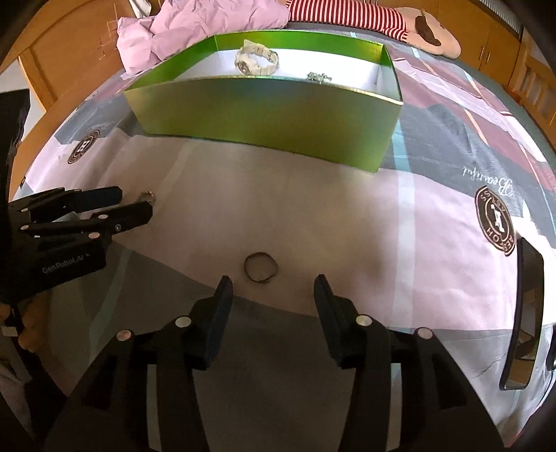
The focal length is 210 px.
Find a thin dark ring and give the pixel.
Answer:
[261, 267]

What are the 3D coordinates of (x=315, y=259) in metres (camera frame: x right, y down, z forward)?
(0.027, 0.022, 0.137)

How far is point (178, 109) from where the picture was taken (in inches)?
6.76

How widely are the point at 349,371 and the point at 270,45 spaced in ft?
1.29

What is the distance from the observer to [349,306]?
84mm

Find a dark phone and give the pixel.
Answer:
(525,313)

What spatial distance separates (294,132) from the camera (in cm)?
16.1

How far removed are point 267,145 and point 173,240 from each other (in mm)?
115

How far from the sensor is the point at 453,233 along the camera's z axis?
0.443 feet

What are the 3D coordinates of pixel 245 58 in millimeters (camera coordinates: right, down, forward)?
(-40, -237, 231)

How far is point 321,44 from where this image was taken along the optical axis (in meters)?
0.22

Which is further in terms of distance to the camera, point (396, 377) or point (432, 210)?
point (432, 210)

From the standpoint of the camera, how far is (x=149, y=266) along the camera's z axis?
0.465 ft

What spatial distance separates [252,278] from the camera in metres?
0.13

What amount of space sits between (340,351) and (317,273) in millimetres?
71

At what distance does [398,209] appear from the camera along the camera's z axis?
14.9 centimetres

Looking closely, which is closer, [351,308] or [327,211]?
[351,308]

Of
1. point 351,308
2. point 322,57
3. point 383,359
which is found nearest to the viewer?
point 383,359
